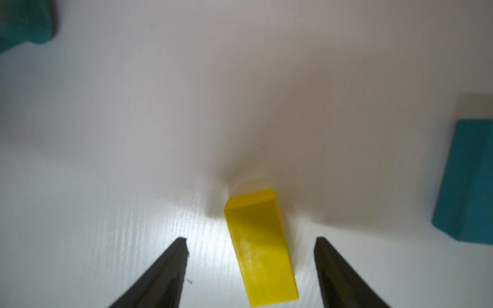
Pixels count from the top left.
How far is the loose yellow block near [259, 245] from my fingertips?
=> The loose yellow block near [259, 245] is 8 millimeters away.
